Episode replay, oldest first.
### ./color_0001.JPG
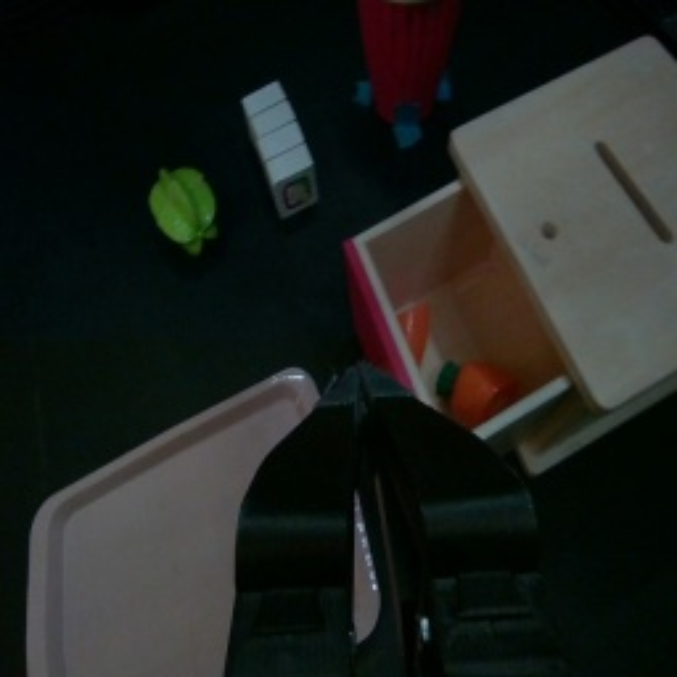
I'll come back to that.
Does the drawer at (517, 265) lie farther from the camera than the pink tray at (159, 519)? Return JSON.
{"value": false}
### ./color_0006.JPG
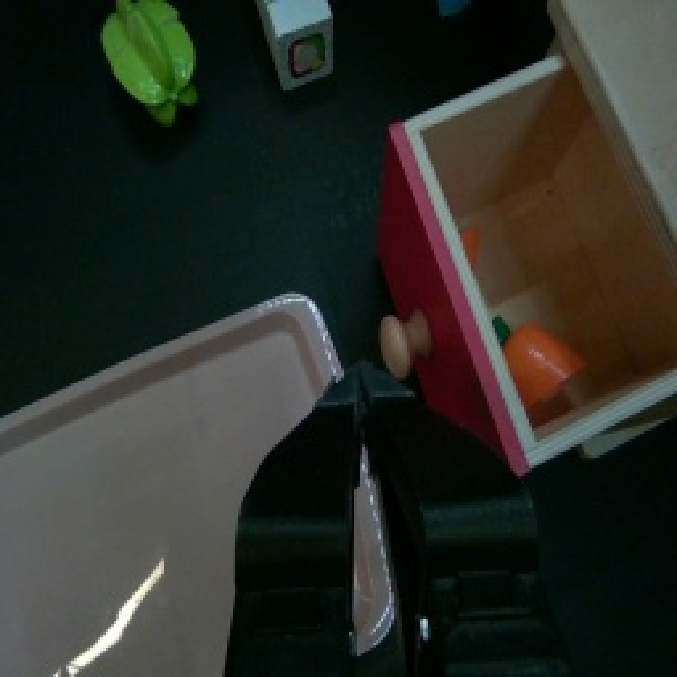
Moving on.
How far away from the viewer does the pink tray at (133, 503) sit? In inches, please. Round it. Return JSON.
{"value_in": 8}
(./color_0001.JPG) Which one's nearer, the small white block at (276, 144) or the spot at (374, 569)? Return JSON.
{"value": "spot at (374, 569)"}
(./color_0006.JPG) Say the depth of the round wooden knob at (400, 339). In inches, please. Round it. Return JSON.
{"value_in": 8}
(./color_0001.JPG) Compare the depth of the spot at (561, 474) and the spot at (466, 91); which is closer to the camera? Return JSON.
{"value": "spot at (561, 474)"}
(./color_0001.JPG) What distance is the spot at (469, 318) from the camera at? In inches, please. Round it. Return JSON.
{"value_in": 12}
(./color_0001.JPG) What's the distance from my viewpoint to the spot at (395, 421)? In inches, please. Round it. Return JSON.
{"value_in": 4}
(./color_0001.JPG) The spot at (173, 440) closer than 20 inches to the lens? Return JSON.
{"value": true}
